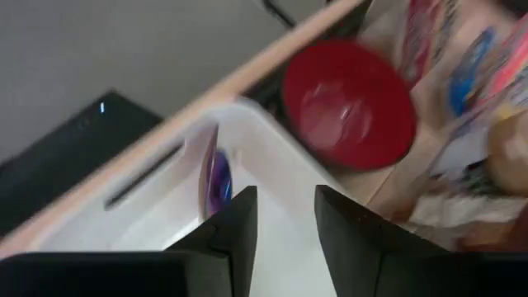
Still short of the purple-ended utensil at (x=216, y=178) after the jaws advance 14 centimeters straight ahead? Reply YES or NO.
Answer:
NO.
Does the purple-ended utensil at (x=216, y=178) appear on the left or right relative to the tool tip?
Answer:
Left.
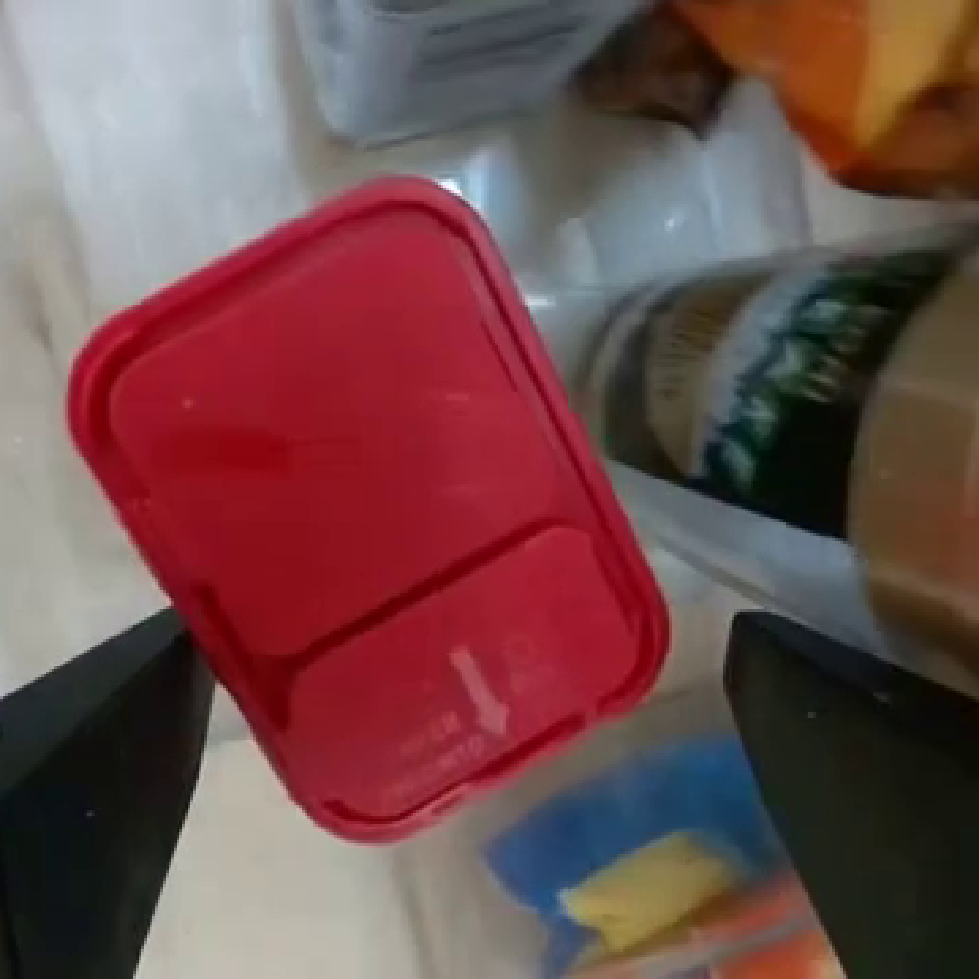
Does the red-capped spice container at (x=371, y=504) appear on the left or right relative to the tool tip?
Answer:
Left.
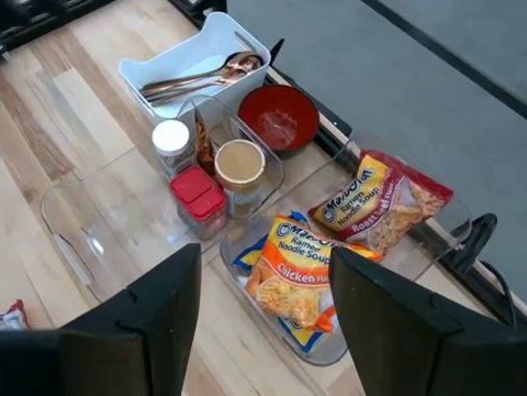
Does the noodle bin at (x=324, y=350) appear on the left or right relative to the tool tip?
Answer:
Right.
